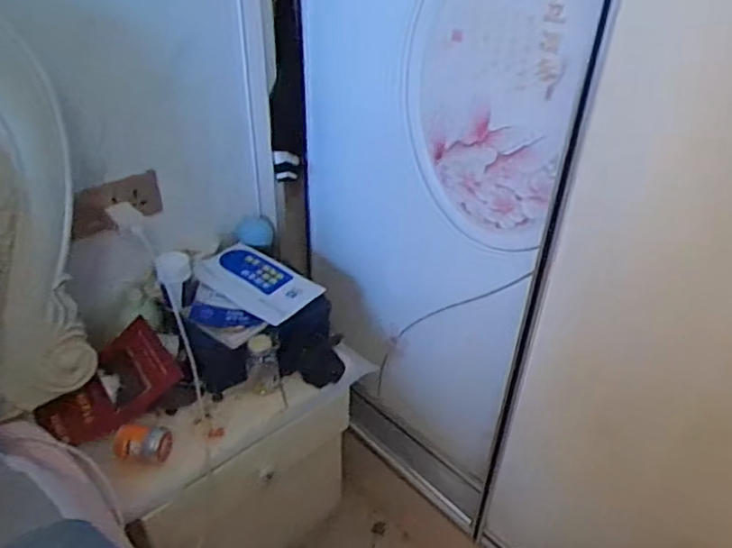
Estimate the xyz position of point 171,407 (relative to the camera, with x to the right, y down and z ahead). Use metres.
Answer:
(-0.326, 0.225, 0.981)

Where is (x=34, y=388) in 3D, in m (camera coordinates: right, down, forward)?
(-0.501, 0.174, 0.883)

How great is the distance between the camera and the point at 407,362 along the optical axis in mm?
1139

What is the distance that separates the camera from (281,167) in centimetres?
105.0

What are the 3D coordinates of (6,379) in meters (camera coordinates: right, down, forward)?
(-0.519, 0.153, 0.843)

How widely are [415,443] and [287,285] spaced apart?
1.703ft

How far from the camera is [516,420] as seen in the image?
0.86m

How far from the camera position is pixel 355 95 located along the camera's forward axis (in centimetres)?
103.5

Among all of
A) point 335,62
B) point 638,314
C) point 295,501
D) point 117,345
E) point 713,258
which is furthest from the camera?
point 295,501

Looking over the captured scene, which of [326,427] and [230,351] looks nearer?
[230,351]

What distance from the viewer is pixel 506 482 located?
3.094ft

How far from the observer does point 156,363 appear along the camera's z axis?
945 millimetres

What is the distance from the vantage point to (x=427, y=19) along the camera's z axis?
788mm

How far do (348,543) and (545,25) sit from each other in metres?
1.12

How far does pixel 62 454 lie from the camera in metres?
0.75

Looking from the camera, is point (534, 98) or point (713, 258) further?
point (534, 98)

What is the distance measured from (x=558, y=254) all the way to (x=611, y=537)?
1.420 ft

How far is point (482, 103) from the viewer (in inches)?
30.70

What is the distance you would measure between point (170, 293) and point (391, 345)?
432 mm

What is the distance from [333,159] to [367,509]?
785mm

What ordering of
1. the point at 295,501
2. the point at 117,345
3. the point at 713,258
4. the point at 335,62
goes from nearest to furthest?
the point at 713,258
the point at 117,345
the point at 335,62
the point at 295,501

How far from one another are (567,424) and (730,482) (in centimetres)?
19.9
